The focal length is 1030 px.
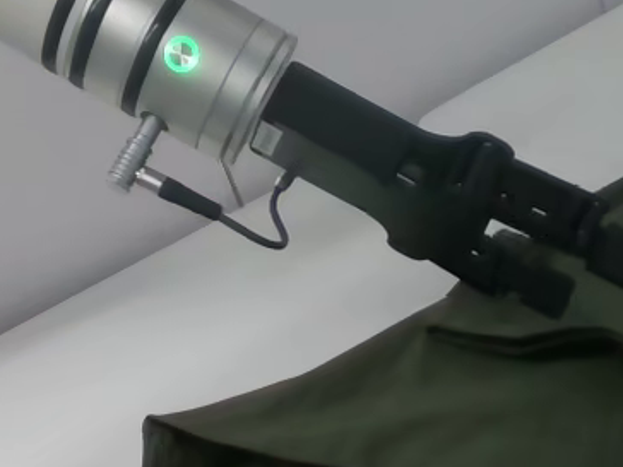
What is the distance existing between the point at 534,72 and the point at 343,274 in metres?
0.326

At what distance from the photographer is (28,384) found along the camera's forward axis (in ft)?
2.282

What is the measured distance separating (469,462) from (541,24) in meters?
0.627

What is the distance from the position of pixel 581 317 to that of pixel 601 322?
0.044 feet

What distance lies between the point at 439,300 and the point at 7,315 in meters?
0.417

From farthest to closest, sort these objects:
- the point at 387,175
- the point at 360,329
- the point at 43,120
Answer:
the point at 43,120 > the point at 360,329 > the point at 387,175

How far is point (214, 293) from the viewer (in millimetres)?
719

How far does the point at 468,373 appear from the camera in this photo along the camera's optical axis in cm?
49.3

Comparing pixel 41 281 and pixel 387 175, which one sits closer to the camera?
pixel 387 175

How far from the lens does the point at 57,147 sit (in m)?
0.821

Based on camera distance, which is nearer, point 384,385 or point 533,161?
point 384,385

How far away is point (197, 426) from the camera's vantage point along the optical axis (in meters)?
0.502

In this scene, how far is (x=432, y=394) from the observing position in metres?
0.488

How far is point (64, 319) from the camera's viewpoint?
78.5 cm

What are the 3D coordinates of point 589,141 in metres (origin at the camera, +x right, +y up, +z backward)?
(0.186, 0.062, -0.715)

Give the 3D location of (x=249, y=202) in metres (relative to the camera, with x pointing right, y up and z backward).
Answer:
(-0.054, 0.027, -0.892)

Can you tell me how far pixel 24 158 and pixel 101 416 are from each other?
0.283 meters

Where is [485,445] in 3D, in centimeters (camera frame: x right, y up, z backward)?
(7.3, -9.0, -44.0)

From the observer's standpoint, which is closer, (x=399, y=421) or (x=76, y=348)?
(x=399, y=421)

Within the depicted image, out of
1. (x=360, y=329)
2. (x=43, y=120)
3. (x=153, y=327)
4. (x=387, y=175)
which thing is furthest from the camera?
(x=43, y=120)

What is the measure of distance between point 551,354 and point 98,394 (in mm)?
294

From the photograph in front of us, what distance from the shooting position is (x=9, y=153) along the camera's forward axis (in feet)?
2.647

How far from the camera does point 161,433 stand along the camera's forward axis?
1.610 feet
